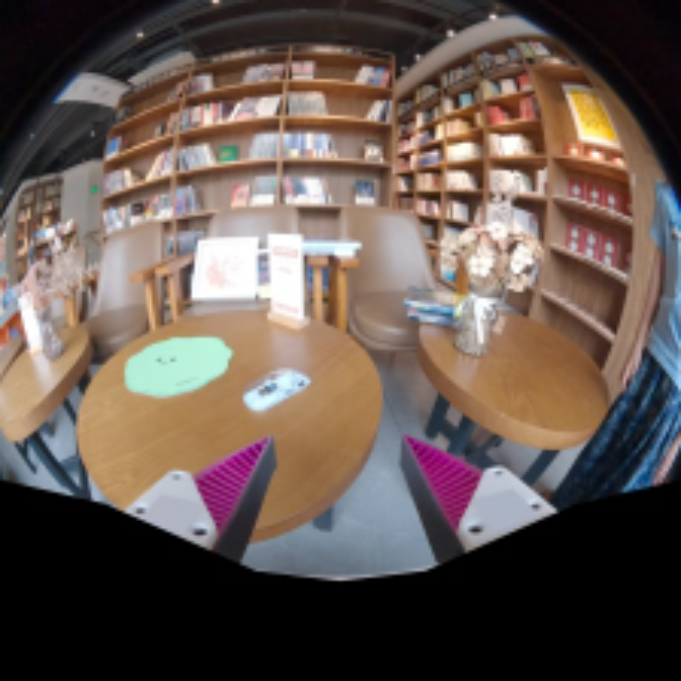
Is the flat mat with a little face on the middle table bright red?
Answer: No, it's pale green.
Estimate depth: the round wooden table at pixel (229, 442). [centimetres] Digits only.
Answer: 31.7
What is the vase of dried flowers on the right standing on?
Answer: A round wooden table
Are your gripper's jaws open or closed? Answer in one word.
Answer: Open
